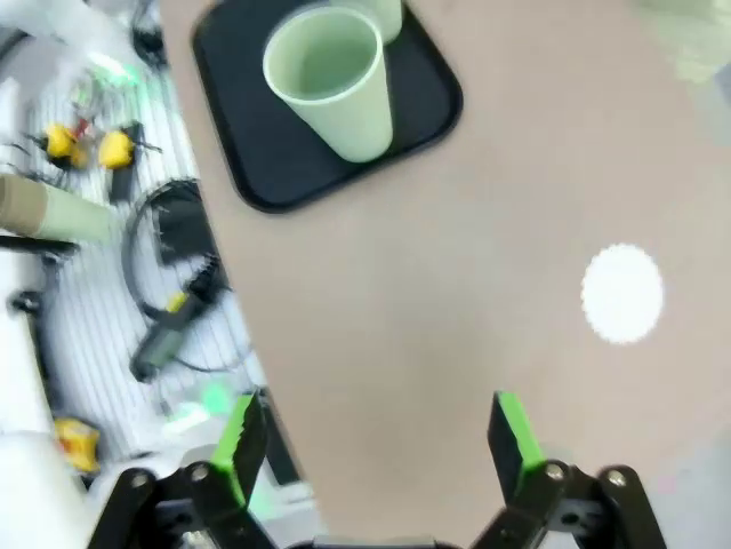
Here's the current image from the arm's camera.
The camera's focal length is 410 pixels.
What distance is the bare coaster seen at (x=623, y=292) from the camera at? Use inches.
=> 14.6 inches
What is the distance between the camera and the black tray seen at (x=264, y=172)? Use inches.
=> 17.1 inches
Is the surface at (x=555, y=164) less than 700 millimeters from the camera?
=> yes
